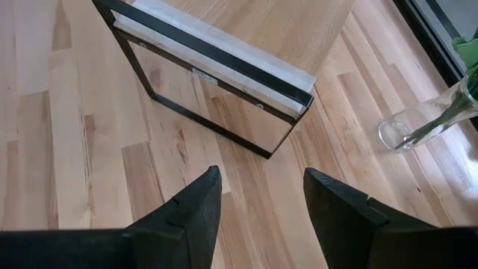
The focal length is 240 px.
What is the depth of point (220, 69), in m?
0.218
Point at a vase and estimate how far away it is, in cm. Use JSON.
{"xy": [417, 124], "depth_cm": 35.0}
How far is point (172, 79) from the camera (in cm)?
38.1
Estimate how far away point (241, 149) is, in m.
0.351
